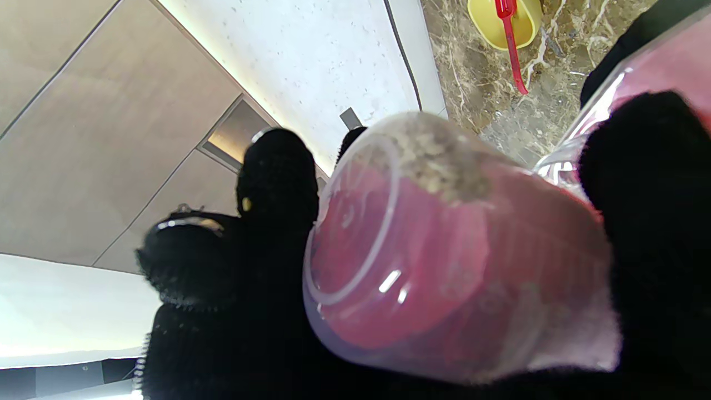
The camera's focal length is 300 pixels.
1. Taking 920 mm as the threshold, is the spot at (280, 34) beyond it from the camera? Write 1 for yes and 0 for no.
0
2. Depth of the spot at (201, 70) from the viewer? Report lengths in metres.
roughly 0.582 m
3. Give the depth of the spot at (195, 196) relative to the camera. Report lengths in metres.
roughly 0.724 m
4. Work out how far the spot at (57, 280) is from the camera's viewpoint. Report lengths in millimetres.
roughly 607 mm
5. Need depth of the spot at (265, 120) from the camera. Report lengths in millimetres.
roughly 734 mm
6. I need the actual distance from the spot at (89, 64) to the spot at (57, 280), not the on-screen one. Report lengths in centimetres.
roughly 44.1 cm
